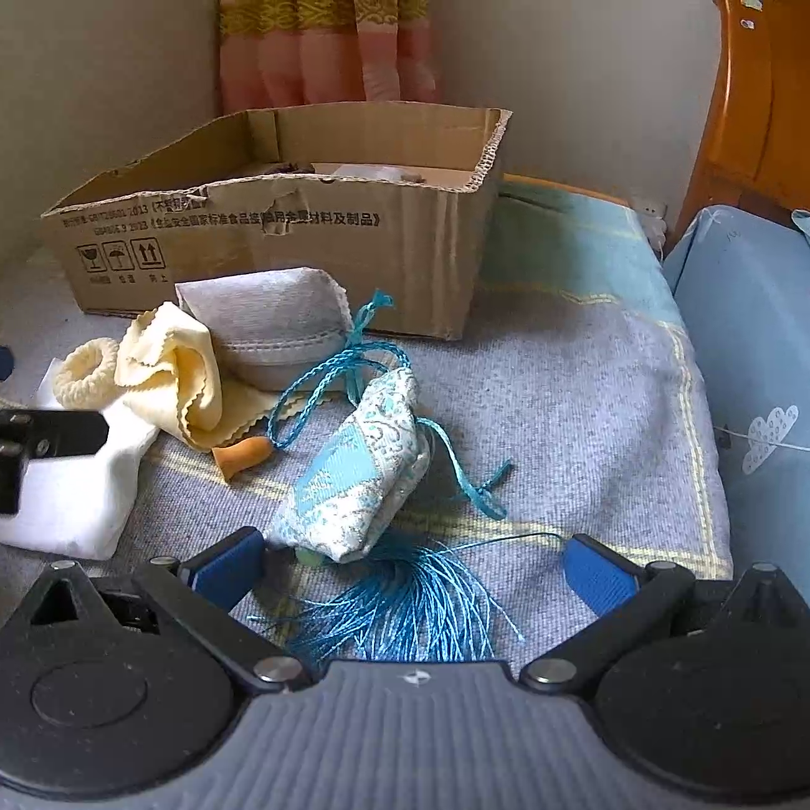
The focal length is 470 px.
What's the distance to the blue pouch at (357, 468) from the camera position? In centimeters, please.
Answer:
The blue pouch at (357, 468) sits about 14.0 cm away.
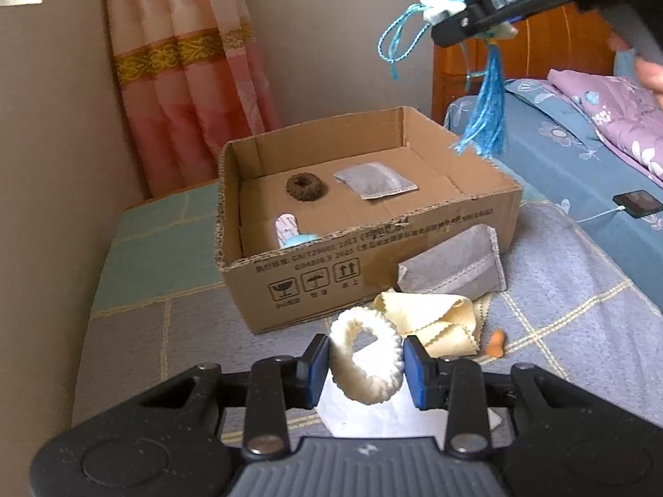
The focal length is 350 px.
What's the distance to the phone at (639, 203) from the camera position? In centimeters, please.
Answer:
The phone at (639, 203) sits about 59.1 cm away.
